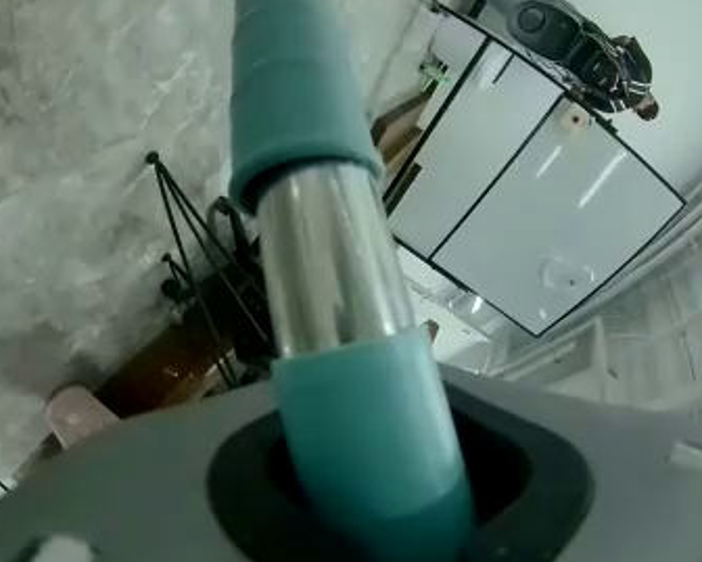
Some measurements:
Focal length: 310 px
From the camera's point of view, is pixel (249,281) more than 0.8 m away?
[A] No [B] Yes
[B]
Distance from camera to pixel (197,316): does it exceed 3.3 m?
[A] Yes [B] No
[B]
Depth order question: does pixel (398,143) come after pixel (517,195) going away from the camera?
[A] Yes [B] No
[A]
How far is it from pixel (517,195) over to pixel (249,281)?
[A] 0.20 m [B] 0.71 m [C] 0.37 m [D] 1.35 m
[D]
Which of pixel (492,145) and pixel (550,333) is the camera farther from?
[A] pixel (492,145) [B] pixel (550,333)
[B]
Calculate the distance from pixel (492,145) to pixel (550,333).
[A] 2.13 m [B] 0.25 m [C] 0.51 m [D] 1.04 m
[A]
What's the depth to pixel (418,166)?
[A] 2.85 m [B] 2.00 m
[A]
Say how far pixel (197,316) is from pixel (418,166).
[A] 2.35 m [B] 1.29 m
[A]
